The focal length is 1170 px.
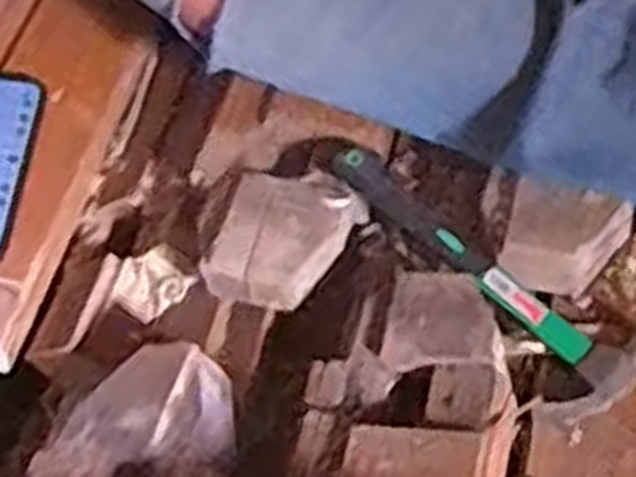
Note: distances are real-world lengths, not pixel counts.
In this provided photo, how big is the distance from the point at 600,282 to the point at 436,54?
7.83 inches

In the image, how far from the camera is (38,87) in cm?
97.3

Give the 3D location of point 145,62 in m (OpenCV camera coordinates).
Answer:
(-0.145, -0.151, 1.023)

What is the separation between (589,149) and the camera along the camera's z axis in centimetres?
78.9

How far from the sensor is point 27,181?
927 millimetres

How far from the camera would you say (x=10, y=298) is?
891mm

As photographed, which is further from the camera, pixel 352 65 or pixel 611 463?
pixel 352 65

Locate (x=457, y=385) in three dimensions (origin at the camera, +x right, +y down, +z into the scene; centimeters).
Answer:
(8.9, 9.3, 74.3)

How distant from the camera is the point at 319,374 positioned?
30.95 inches

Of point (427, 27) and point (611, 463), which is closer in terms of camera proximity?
point (611, 463)

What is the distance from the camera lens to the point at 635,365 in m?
0.75

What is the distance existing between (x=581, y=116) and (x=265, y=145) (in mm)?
251

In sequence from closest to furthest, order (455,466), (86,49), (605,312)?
1. (455,466)
2. (605,312)
3. (86,49)

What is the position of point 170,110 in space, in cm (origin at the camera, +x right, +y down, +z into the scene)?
(-12.4, -11.1, 103.2)

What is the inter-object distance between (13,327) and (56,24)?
28.2 centimetres

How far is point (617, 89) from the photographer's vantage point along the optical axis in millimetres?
777

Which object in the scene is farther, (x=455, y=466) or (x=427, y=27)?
(x=427, y=27)

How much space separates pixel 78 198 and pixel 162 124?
0.11 meters

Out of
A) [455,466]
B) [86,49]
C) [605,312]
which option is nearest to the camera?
[455,466]

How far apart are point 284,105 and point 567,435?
0.33 meters

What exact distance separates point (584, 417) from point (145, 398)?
28.2cm

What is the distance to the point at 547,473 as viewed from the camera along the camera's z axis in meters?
0.73

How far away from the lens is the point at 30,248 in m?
0.91
